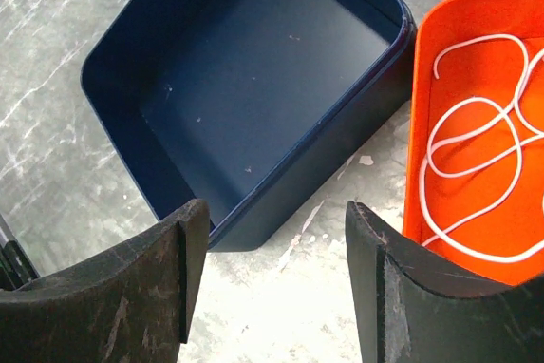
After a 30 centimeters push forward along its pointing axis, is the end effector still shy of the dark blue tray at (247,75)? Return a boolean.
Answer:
false
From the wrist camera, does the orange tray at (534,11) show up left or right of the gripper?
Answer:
Confirmed: right.
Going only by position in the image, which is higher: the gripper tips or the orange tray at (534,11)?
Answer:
In the image, the orange tray at (534,11) appears higher than the gripper tips.
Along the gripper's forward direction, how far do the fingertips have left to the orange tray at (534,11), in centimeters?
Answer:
The orange tray at (534,11): 10.0 centimeters.
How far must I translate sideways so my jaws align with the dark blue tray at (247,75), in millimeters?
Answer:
29 millimeters to the left, approximately.
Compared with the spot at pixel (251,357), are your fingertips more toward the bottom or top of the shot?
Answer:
The fingertips are closer to the top edge than the spot at pixel (251,357).
